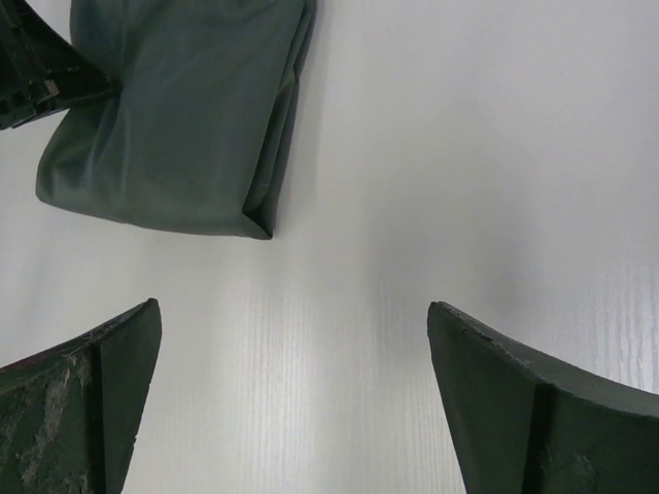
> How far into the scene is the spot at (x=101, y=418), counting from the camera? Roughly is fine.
roughly 4 in
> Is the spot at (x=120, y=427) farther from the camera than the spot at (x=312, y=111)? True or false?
false
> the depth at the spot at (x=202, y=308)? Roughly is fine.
roughly 12 in
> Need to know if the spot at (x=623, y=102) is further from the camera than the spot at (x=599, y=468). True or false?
true
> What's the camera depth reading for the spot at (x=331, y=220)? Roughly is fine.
roughly 11 in
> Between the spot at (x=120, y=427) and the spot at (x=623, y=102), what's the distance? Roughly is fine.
roughly 10 in
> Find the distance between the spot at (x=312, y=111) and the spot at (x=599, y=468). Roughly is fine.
roughly 10 in
